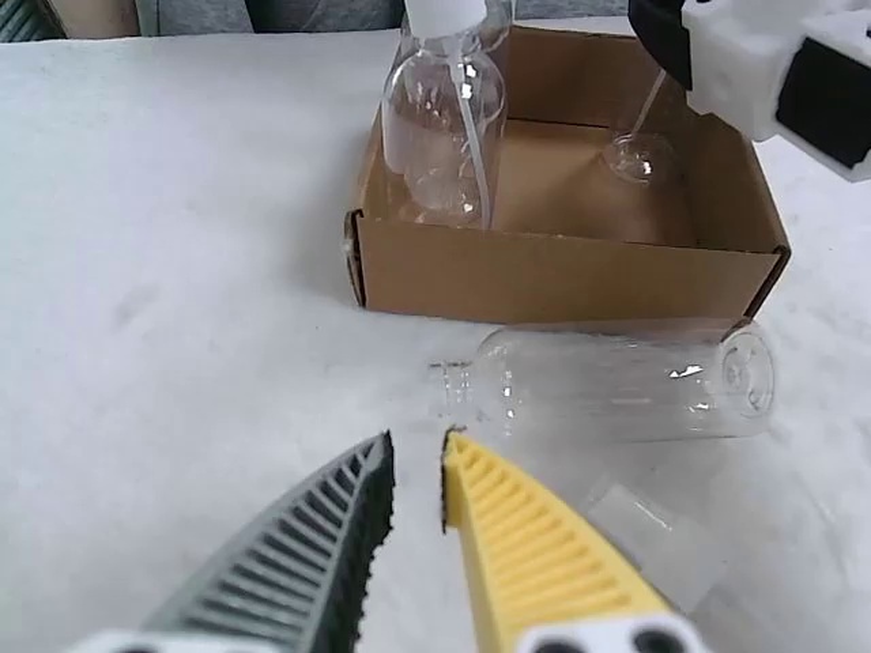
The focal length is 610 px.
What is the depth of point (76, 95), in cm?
33.9
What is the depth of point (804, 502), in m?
0.196
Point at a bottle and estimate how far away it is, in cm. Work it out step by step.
Position in the image: (561, 387)
Edges: (444, 395), (773, 379)
Apparent size = √((773 − 444)² + (395 − 379)²) = 329 px
Real size ≈ 12.0 cm
Distance from the camera = focal length × real size ÷ apparent size = 610 × 12.0 ÷ 329 = 22.2 cm
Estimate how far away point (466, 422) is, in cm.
21.1
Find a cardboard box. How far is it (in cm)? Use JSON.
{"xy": [581, 244], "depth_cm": 20.5}
